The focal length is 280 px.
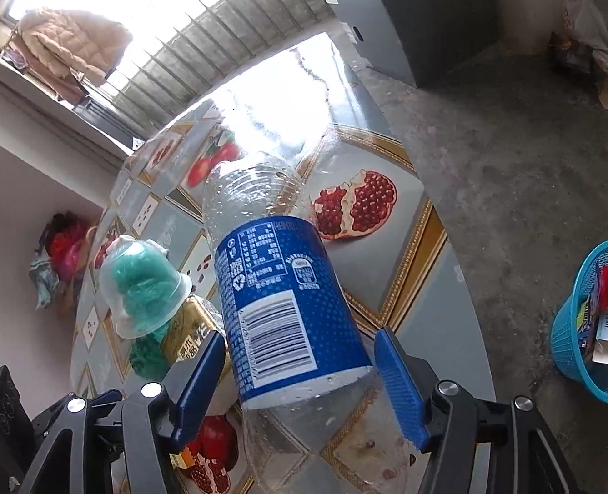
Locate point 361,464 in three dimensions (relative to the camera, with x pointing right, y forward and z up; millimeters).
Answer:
(31, 112, -113)

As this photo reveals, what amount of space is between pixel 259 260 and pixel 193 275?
0.510ft

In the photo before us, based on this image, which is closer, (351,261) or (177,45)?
(351,261)

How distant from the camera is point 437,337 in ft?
0.417

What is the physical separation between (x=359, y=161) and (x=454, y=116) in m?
0.781

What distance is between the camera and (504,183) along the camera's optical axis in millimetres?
579

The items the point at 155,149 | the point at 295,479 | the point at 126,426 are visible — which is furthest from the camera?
the point at 155,149

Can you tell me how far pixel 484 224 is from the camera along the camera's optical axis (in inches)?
22.71

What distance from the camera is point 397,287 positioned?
14.9 centimetres

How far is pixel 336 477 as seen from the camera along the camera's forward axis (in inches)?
4.49

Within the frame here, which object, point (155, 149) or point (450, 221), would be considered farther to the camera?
point (450, 221)

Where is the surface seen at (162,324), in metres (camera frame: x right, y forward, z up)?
(-0.111, 0.193, -0.059)

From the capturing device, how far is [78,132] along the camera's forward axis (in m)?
0.998

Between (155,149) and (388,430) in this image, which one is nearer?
(388,430)

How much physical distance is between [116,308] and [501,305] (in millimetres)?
660

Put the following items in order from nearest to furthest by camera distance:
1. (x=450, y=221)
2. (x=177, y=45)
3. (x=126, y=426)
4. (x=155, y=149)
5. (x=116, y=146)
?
(x=126, y=426), (x=155, y=149), (x=450, y=221), (x=116, y=146), (x=177, y=45)

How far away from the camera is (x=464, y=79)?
773mm

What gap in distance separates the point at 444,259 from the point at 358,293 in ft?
0.178

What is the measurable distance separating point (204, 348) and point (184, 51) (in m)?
2.512

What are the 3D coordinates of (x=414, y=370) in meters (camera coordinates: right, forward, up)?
(0.037, 0.082, -0.041)

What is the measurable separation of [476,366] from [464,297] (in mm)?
37

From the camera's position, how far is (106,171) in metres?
1.233

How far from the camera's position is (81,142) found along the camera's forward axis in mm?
1050
